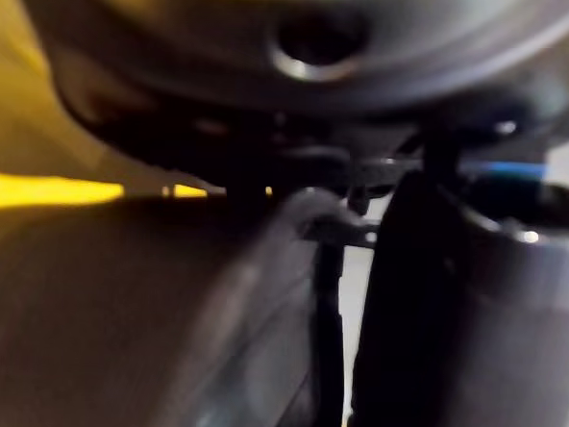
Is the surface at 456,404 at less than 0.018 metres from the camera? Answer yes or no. No.
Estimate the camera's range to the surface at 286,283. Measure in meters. 0.064
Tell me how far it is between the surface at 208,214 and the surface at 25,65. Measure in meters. 0.051
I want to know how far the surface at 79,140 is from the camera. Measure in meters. 0.081
